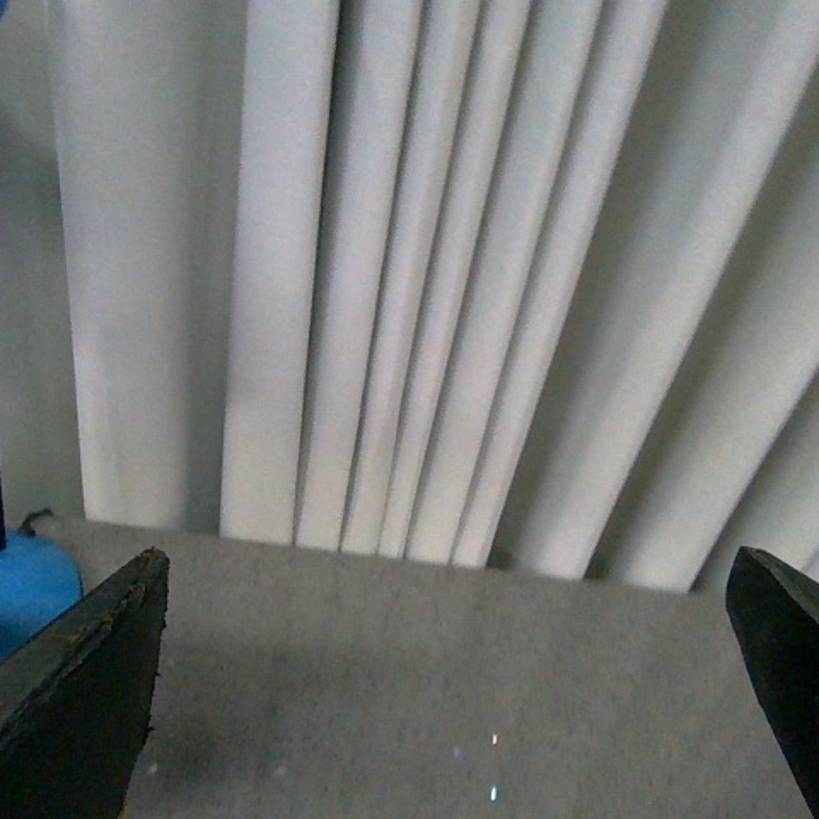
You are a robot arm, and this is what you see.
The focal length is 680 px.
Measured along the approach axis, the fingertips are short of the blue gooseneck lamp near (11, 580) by 0.241 metres.
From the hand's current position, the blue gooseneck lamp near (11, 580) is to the left.
